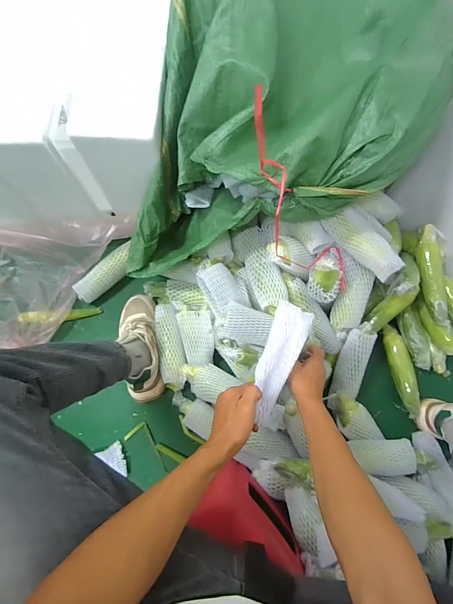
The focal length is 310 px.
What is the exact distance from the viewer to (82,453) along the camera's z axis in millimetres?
419

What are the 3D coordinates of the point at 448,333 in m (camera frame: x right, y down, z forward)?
(0.536, 0.076, 0.715)

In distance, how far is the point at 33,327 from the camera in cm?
85.4

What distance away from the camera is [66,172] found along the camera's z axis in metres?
0.75

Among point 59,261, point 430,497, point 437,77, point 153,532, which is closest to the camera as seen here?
point 153,532

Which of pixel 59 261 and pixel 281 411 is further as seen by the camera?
pixel 59 261

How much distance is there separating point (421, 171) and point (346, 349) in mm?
495

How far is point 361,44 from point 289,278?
498 millimetres

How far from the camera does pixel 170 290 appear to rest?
2.804ft

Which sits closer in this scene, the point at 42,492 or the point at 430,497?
the point at 42,492

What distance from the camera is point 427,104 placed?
0.53m

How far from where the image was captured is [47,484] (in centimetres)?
36.5

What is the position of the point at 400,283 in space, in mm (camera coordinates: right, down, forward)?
(401, -42, 691)

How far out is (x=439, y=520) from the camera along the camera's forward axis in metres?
0.57

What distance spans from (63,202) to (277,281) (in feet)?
1.87

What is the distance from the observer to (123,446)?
780 mm

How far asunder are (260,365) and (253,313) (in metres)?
0.16

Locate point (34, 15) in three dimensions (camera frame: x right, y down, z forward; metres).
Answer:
(-0.507, -0.764, 0.899)

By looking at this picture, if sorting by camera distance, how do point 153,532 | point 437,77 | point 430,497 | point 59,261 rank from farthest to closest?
point 59,261 > point 430,497 > point 437,77 > point 153,532

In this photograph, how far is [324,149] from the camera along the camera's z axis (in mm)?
548

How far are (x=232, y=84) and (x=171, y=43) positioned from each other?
0.19 meters

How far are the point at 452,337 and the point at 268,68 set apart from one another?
71.0 centimetres

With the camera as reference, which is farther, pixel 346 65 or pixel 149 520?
pixel 346 65
